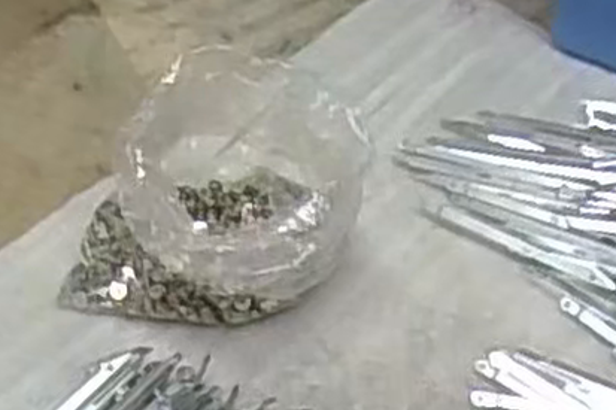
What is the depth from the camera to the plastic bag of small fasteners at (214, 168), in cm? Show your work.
Opposite edges: (282, 60), (179, 322)
Real size across the view ≈ 11.0 cm
Size in pixels = √((282 - 179)² + (322 - 60)²) = 282 px
Focal length ≈ 1110 px
Depth = focal length · real size / size in pixels = 1110 · 11.0 / 282 = 43.3 cm
